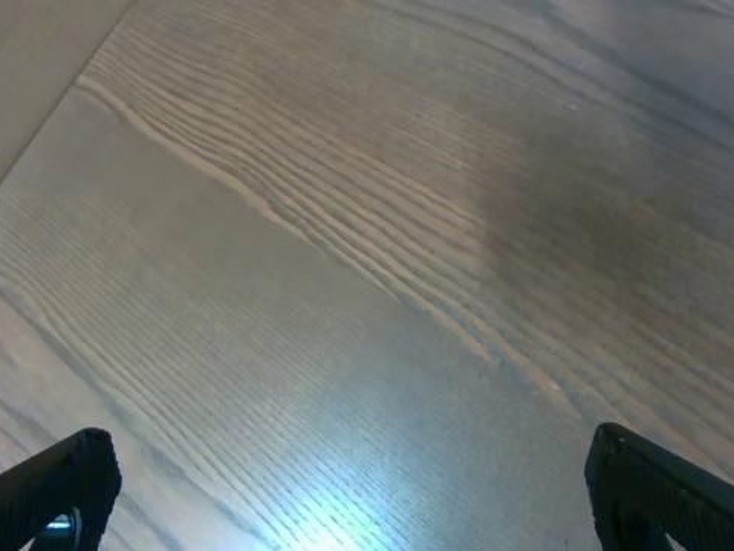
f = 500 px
Tell me the distance from the camera to the surface at (490,414). Measure in inches. Format: JSON

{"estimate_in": 12.8}

Tell me the distance from the camera to the surface at (341,323). Measure in inches. Format: JSON

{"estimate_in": 14.0}

Tell me the distance from the camera to the surface at (421,61). Measure in inches. Format: JSON

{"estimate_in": 15.3}

Tell me the distance from the camera to the surface at (444,299). Measure in inches. Format: JSON

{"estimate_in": 13.6}

Tell me the distance from the camera to the surface at (555,378). Measure in inches. Format: JSON

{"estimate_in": 12.6}

